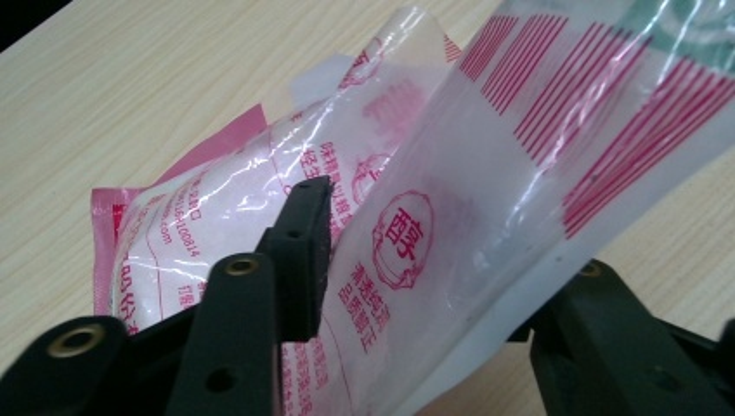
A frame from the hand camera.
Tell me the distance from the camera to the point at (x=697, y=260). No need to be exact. 12 centimetres
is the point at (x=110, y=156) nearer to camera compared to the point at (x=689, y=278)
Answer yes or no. No
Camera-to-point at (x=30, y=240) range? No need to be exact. 21 centimetres
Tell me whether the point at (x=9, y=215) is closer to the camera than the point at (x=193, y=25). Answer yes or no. Yes
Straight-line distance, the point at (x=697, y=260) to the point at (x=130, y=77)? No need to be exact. 31 centimetres
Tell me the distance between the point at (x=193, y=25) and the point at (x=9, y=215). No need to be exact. 16 centimetres
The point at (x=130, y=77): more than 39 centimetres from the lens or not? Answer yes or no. No
